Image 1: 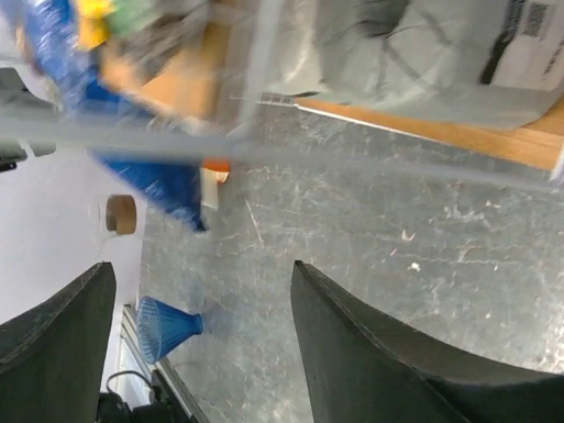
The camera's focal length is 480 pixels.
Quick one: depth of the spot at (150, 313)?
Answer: Close to 64.6 centimeters.
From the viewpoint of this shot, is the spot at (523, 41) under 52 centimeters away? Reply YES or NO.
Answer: YES
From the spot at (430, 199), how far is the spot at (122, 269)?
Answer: Approximately 75.8 centimeters.
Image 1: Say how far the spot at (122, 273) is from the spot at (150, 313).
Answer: approx 36.2 centimeters
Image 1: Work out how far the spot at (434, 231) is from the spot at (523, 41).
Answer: I get 16.1 centimeters.
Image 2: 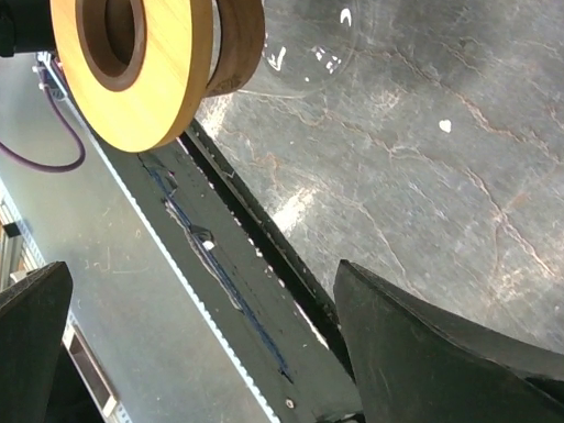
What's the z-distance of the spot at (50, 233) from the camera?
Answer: 72.1 centimeters, roughly.
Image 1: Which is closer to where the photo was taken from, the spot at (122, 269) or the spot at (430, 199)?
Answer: The spot at (430, 199), by the look of it.
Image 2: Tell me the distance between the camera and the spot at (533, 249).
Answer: 26.7 centimeters from the camera.
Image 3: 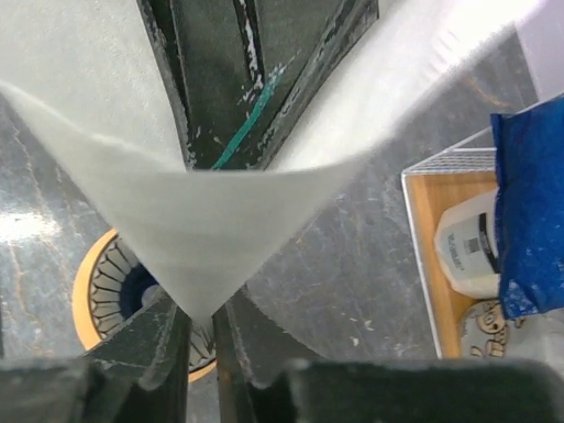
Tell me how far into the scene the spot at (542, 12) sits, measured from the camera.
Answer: It's about 70.0 centimeters away.
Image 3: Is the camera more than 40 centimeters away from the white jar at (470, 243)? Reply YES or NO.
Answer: YES
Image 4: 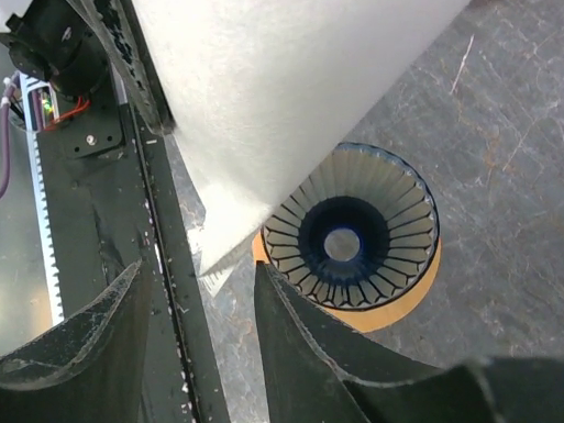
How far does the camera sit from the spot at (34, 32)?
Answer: Approximately 39.3 centimeters.
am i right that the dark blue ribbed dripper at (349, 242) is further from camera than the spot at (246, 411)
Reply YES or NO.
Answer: NO
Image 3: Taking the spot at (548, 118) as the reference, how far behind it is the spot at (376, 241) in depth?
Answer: It's 17.0 centimeters deeper.
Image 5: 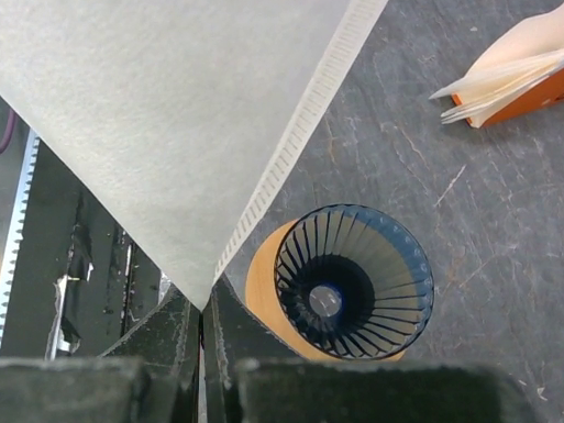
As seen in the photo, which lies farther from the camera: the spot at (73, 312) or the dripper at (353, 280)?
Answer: The spot at (73, 312) is further.
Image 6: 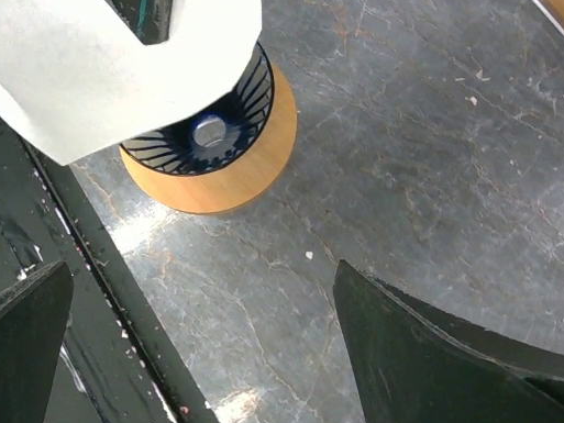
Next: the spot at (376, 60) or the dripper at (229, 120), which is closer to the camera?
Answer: The nearer one is the dripper at (229, 120).
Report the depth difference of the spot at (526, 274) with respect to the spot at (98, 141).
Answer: Around 27.9 centimeters, I think.
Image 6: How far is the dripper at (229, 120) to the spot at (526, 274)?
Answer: Estimated: 29.0 centimeters.
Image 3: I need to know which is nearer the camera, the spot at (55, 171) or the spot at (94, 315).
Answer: I'd say the spot at (94, 315).
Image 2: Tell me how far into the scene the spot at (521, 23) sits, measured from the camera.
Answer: Roughly 24.1 centimeters from the viewpoint.
